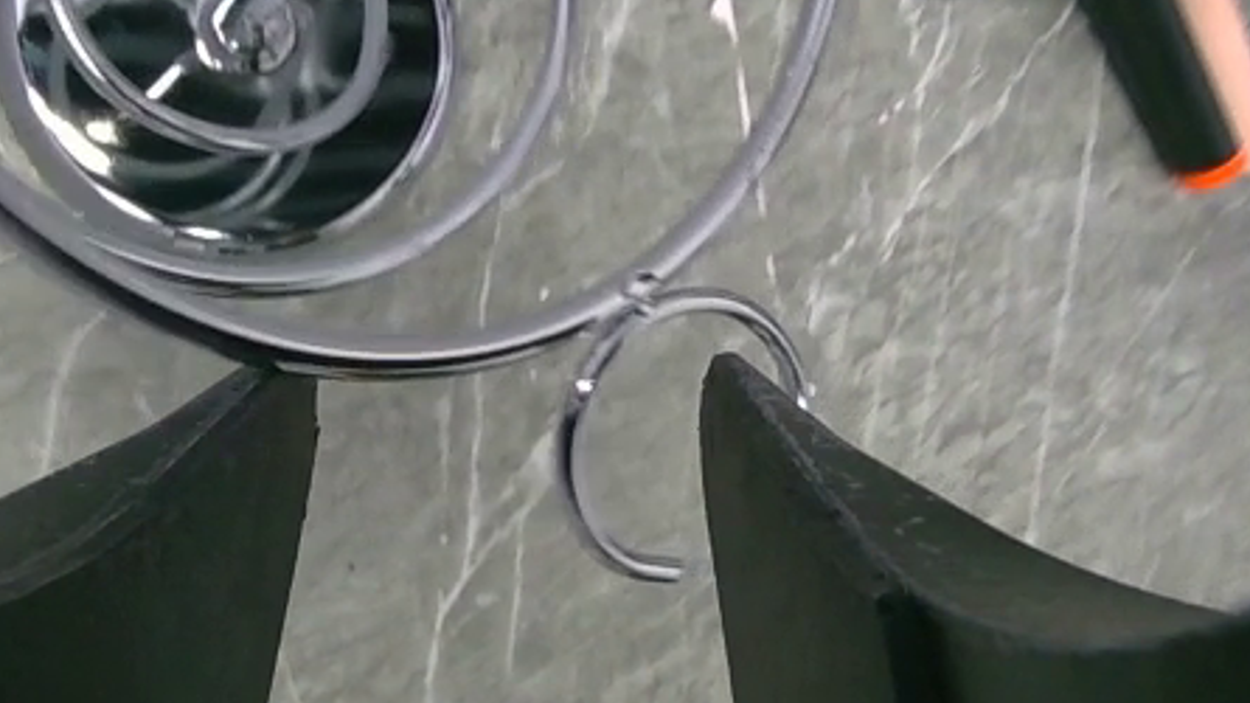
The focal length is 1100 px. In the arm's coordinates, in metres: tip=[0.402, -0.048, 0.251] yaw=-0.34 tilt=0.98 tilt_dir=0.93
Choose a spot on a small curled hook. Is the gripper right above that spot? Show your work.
Small curled hook: at (574, 448)
Spot straight below the gripper: (247, 312)
Error right in the image ~ 0.121 m
Error up in the image ~ -0.052 m
Image right, in the arm's axes = (cos(yaw), sin(yaw)) = (cos(-0.34), sin(-0.34)) = (0.943, -0.333)
Image up, in the arm's axes = (-sin(yaw), cos(yaw)) = (0.333, 0.943)
Move = error right * image right + error up * image up = 0.121 * (0.943, -0.333) + (-0.052) * (0.333, 0.943) = (0.097, -0.089) m
New position = tip + move = (0.402, -0.048) + (0.097, -0.089) = (0.499, -0.137) m
Length of the move = sqrt(0.097**2 + (-0.089)**2) = 0.132 m
Lined up (within 0.02 m)? 0.132 >= 0.02, so no
